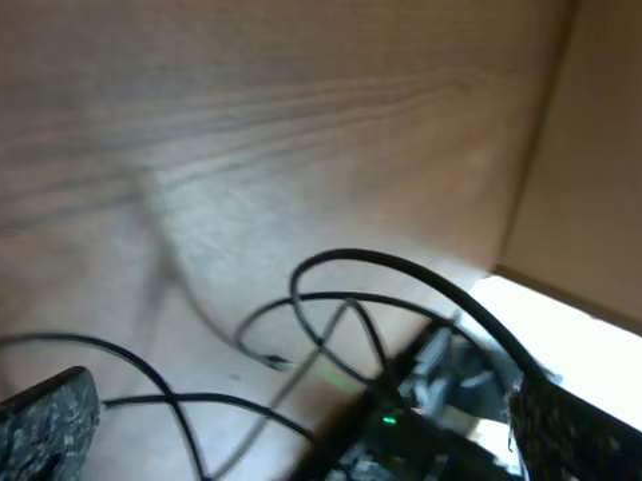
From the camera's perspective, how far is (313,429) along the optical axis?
0.408 meters

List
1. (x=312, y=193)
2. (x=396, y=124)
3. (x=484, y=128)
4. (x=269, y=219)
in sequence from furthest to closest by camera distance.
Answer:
(x=484, y=128), (x=396, y=124), (x=312, y=193), (x=269, y=219)

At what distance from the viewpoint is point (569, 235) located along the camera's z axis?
79.3 centimetres

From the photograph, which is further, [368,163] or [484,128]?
[484,128]

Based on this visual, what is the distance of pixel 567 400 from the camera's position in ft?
0.265

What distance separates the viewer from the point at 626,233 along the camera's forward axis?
736 mm

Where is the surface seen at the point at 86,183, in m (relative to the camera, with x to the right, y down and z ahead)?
(-0.086, -0.021, 0.157)

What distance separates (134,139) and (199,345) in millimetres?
121

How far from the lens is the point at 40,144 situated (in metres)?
0.140

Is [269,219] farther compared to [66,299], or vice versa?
[269,219]

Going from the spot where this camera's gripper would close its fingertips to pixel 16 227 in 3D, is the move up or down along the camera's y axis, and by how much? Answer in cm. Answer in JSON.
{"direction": "up", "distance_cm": 3.8}

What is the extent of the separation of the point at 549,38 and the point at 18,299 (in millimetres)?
681

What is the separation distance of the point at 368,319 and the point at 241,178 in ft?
0.809

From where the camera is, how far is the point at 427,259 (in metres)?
0.503

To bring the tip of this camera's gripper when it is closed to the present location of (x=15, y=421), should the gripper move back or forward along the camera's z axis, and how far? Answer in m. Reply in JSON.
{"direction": "back", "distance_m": 0.028}

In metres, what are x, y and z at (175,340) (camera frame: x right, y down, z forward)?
(-0.075, 0.051, 0.222)

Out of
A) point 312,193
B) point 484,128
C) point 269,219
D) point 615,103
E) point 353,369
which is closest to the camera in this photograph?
point 269,219

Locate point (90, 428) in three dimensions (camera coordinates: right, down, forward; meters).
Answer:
(-0.049, 0.040, 0.091)

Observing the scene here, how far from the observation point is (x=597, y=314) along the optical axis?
81.1 cm

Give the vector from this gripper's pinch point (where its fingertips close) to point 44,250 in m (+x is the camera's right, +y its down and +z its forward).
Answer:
(-0.097, -0.030, 0.058)

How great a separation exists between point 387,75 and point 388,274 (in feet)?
0.638

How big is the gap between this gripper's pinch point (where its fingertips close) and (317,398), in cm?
31.6

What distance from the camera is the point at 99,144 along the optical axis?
156 millimetres

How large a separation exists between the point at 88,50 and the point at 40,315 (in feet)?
0.320

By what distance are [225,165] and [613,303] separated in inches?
33.00

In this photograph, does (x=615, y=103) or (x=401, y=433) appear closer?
(x=401, y=433)

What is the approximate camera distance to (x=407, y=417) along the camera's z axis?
465mm
